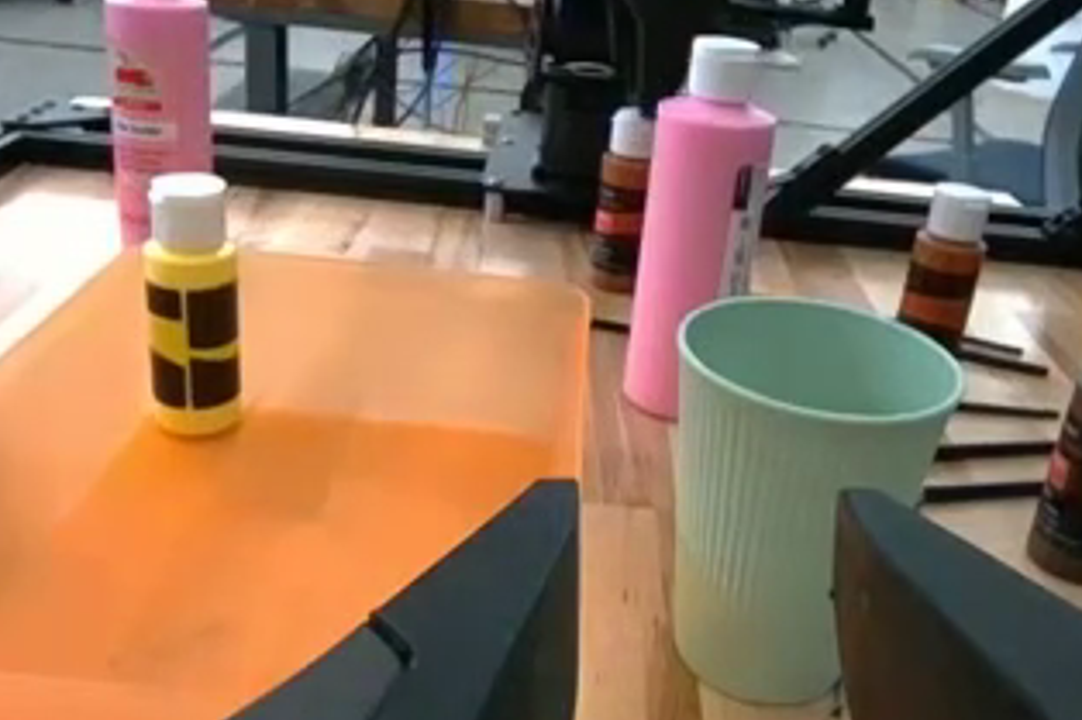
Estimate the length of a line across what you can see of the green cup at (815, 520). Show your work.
Real size ≈ 13.5 cm
Opposite edges: (810, 702), (823, 302)
Apparent size = √((823 − 810)² + (702 − 302)²) = 400 px
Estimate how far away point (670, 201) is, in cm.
49.5
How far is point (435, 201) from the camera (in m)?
0.874
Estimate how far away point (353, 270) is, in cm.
49.5
